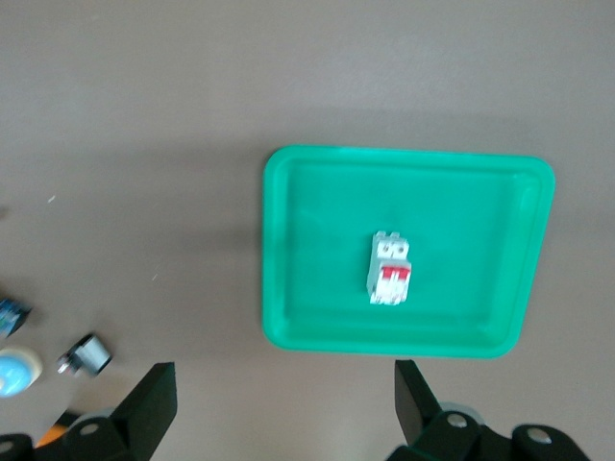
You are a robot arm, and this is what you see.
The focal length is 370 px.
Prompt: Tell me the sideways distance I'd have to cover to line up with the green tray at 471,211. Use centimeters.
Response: Close to 21.2 centimetres right.

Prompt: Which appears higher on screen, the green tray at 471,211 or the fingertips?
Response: In the picture, the green tray at 471,211 appears higher than the fingertips.

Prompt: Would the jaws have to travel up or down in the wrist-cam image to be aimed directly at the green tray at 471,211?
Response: Nudge it up.

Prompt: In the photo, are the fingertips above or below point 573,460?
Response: The fingertips appear above point 573,460 in the photo.

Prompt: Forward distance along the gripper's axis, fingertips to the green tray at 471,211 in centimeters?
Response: 29.8 centimetres.

